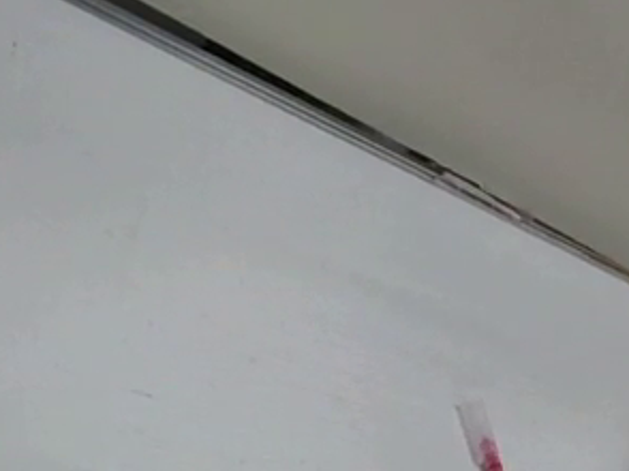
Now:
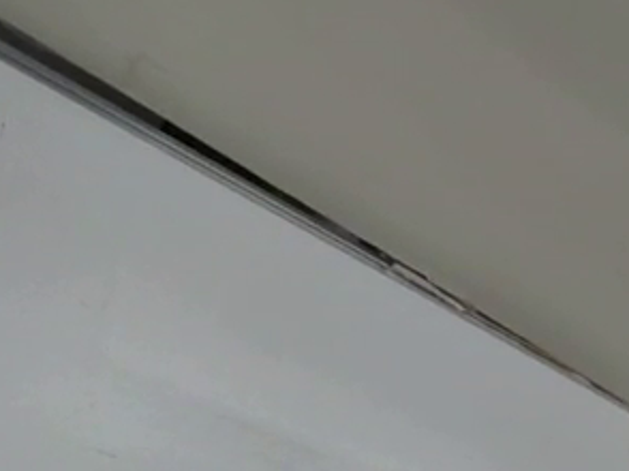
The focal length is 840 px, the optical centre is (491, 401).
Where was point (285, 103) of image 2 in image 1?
[316, 2]
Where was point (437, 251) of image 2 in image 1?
[490, 157]
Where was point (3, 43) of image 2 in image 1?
out of view
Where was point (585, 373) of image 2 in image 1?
out of view
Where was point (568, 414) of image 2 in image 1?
out of view
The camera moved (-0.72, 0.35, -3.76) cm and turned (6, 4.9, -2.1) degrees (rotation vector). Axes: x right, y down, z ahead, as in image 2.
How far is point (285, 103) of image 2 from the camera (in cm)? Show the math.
Same point in image 1: (316, 2)
Lens distortion: small
Corrected for the turn = (316, 2) rotated by (-6, -4.9, 2.1) degrees = (262, 91)
Parallax in x = 262 − 285 = -23 px
Pixels from centre = 262 − 491 = -229 px
Depth = (focal length × move right − pixels from centre × move ahead) ÷ parallax = (840 × (-0.72) − (-229) × (-3.76)) ÷ (-23) = (-604.8 − 861.04) ÷ (-23) = -1465.84 ÷ (-23) = 63.7 cm
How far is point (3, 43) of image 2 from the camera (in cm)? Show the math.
Same point in image 1: out of view, so can't triangulate
Estimated depth ≈ 54.6 cm
